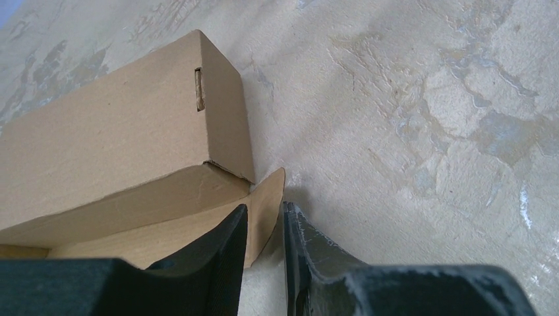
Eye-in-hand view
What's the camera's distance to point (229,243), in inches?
About 4 in.
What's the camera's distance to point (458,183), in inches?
About 6 in.
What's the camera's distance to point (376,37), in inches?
About 8 in.
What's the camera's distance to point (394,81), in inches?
About 7 in.
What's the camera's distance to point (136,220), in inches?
About 7 in.
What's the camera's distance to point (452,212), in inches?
About 6 in.
